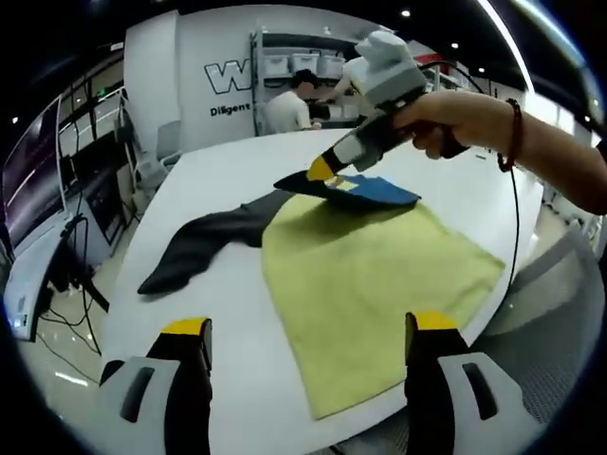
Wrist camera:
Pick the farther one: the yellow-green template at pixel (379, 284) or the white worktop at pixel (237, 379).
The yellow-green template is deeper.
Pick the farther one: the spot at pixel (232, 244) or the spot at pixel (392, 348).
The spot at pixel (232, 244) is deeper.
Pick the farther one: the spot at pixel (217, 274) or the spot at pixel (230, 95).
The spot at pixel (230, 95) is deeper.
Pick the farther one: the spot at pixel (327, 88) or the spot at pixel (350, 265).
The spot at pixel (327, 88) is deeper.
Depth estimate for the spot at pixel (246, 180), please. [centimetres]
About 51.0 cm from the camera.
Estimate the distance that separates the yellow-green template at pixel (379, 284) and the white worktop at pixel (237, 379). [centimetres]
roughly 19.8 cm
